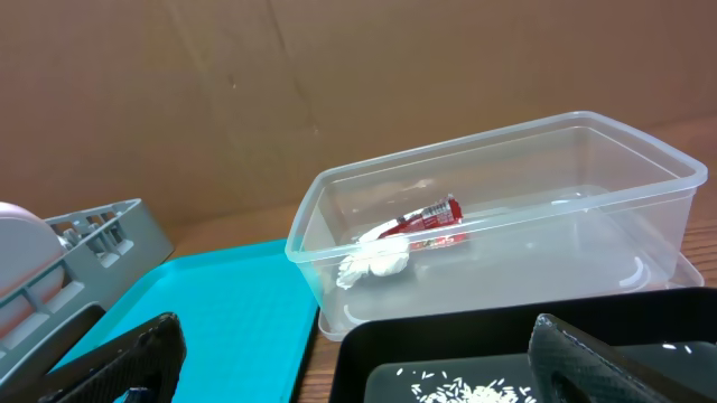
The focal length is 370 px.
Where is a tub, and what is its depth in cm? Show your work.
Location: (627, 213)
Opposite edges: (287, 254), (697, 187)
Size in pixels = √((697 - 287)² + (254 - 187)²) = 415 px
True size ≈ 29.2 cm
Distance = focal length × true size / size in pixels = 370 × 29.2 / 415 = 26.0 cm
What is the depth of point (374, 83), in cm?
55.8
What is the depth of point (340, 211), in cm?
46.0
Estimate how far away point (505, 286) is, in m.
0.300
